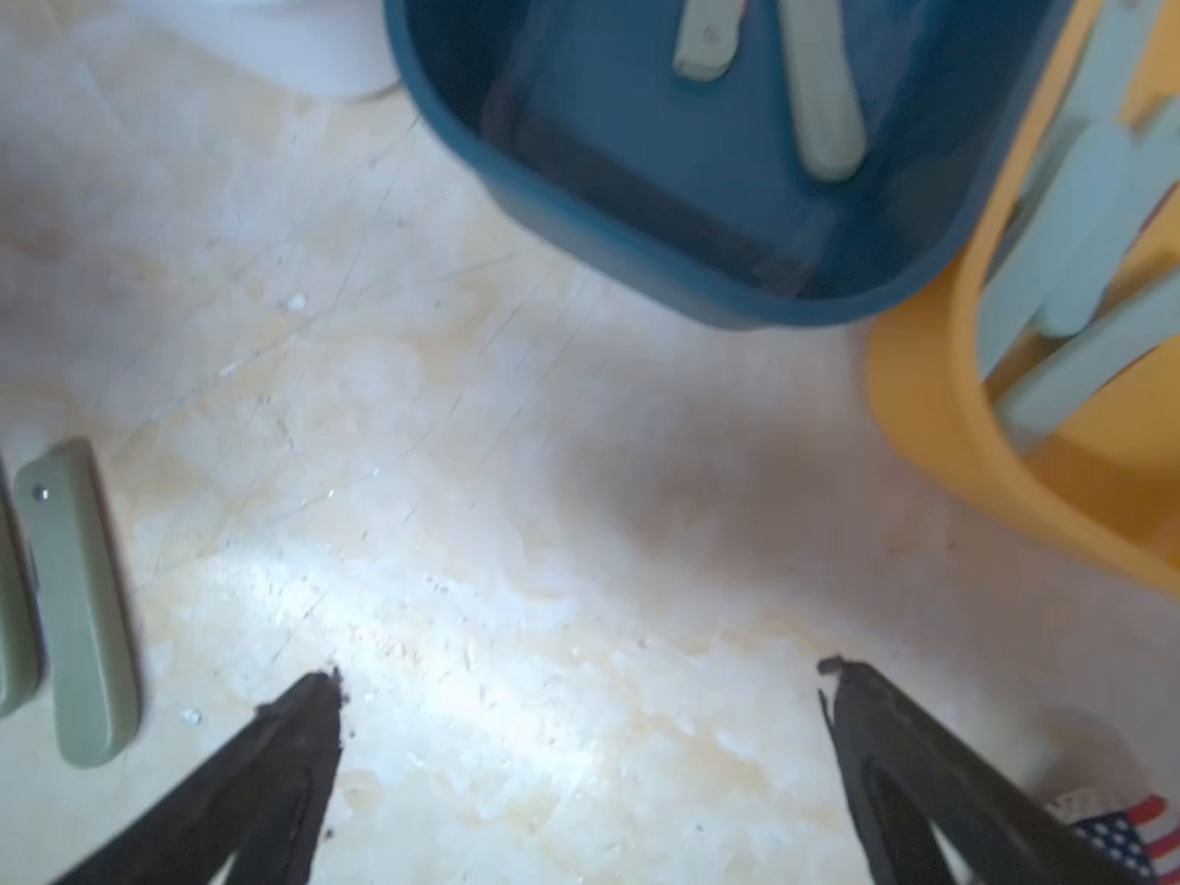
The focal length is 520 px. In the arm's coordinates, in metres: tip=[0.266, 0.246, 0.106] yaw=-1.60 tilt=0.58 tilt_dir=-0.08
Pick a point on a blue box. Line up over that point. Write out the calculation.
Blue box: pixel (637, 246)
Where the gripper would land: (573, 599)
Gap right in the image ≈ 0.014 m
Gap up in the image ≈ 0.094 m
Image right, in the arm's axes = (cos(yaw), sin(yaw)) = (cos(-1.60), sin(-1.60)) = (-0.029, -1.000)
Image up, in the arm's axes = (-sin(yaw), cos(yaw)) = (1.000, -0.029)
Move = gap right × image right + gap up × image up = 0.014 × (-0.029, -1.000) + 0.094 × (1.000, -0.029) = (0.094, -0.017) m
Goal = tip + move = (0.266, 0.246) + (0.094, -0.017) = (0.360, 0.229) m
Length of the move = √(0.094² + (-0.017)²) = 0.096 m
Already lined up (within 0.02 m)? 0.096 ≥ 0.02, so no
